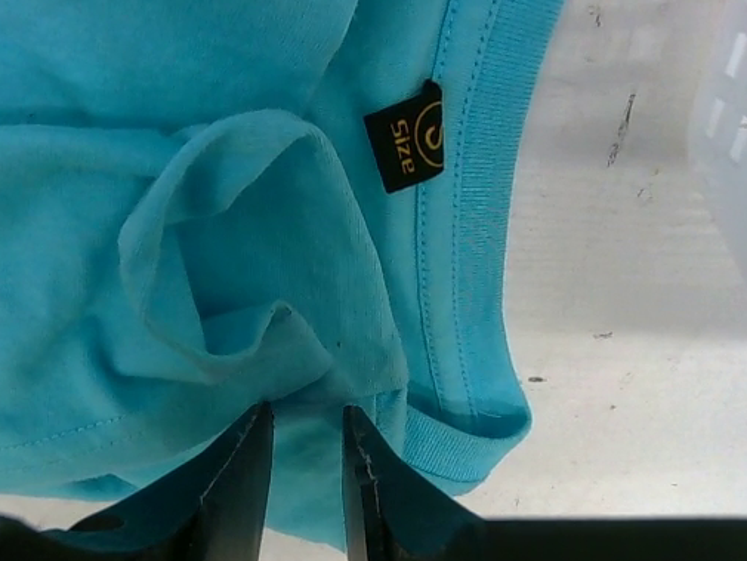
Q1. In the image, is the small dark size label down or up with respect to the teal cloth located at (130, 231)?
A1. Up.

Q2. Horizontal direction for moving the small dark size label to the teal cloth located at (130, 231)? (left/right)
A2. Left.

